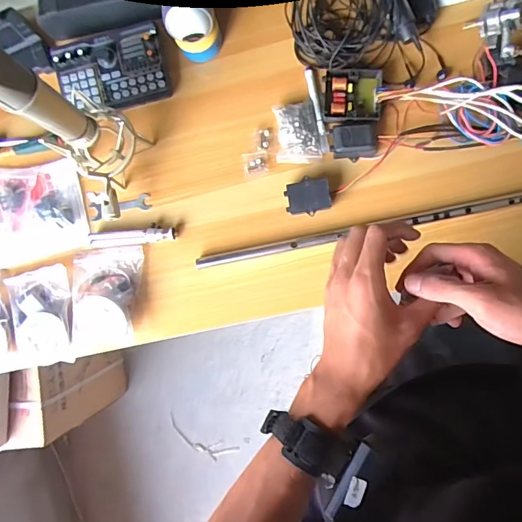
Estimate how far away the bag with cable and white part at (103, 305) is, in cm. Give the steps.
Opposite edges: (108, 247), (108, 345)
True span ≈ 15.2 cm
Apparent span = 345 - 247 = 98 px
Focal length ≈ 430 px
Depth = focal length × true span / apparent span = 430 × 15.2 / 98 = 66.7 cm
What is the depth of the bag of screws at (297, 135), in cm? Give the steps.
Opposite edges: (289, 103), (300, 164)
True span ≈ 9.3 cm
Apparent span = √((300 - 289)² + (164 - 103)²) = 62 px
Depth = focal length × true span / apparent span = 430 × 9.3 / 62 = 64.5 cm
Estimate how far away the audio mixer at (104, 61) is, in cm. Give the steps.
Opposite edges: (58, 84), (164, 58)
True span ≈ 17.2 cm
Apparent span = √((164 - 58)² + (84 - 58)²) = 109 px
Depth = focal length × true span / apparent span = 430 × 17.2 / 109 = 67.9 cm
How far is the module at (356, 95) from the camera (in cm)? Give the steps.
Opposite edges: (324, 85), (382, 85)
True span ≈ 8.7 cm
Apparent span = 382 - 324 = 58 px
Depth = focal length × true span / apparent span = 430 × 8.7 / 58 = 64.5 cm
